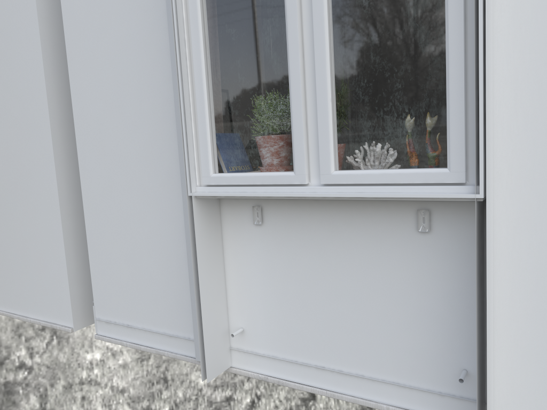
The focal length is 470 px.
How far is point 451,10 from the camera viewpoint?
1.33 meters

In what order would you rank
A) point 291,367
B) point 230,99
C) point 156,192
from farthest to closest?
point 156,192
point 291,367
point 230,99

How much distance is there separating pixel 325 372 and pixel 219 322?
0.49 meters

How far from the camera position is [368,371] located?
1773mm

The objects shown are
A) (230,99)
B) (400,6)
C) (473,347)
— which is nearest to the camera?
(400,6)

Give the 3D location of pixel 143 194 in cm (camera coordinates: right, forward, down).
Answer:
(-62, 227, -4)

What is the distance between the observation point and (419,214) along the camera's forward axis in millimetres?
1589

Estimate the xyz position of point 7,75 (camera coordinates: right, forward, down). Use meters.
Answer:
(-1.52, 2.71, -0.73)

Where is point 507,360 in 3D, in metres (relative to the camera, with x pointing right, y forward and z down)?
(0.73, 1.49, 0.49)

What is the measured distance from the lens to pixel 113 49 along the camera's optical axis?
224 cm

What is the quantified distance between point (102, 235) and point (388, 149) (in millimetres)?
1618

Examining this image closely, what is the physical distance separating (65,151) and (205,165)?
1198 mm

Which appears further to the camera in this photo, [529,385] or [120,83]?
[120,83]

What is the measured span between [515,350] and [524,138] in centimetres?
65

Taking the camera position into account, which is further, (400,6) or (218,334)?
(218,334)

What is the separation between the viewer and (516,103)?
1377 millimetres

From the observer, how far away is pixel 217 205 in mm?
2019

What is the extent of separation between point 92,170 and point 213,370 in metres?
1.19

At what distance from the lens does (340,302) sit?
180cm

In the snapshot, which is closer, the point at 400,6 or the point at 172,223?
the point at 400,6

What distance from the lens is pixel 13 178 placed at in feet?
9.25

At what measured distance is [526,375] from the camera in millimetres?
1464

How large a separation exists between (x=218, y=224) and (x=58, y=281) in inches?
50.1
